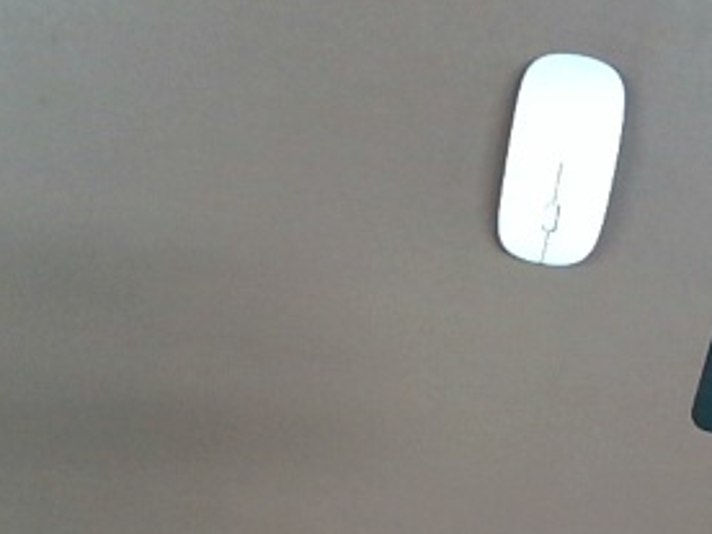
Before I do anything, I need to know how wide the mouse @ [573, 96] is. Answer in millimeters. 57
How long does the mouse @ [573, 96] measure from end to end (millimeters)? 113
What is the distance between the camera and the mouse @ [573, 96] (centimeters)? 53.4
